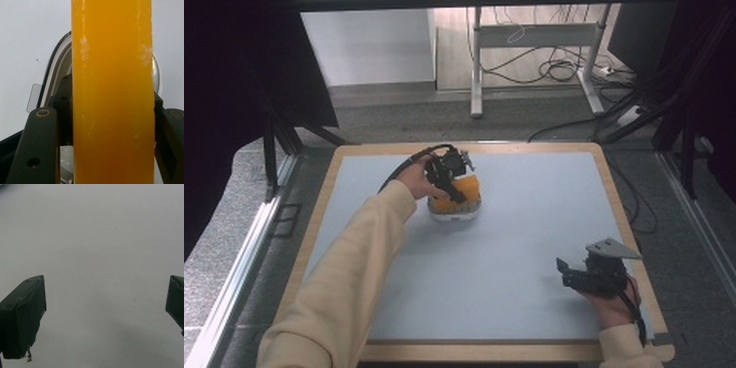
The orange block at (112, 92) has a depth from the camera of 0.070 m.
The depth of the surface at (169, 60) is 0.174 m.
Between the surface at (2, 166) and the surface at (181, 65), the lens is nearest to the surface at (2, 166).
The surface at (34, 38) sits 0.185 m from the camera.
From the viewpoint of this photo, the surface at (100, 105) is 0.071 m away.
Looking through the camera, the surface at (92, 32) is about 0.069 m away.
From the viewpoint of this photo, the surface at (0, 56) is 0.185 m away.
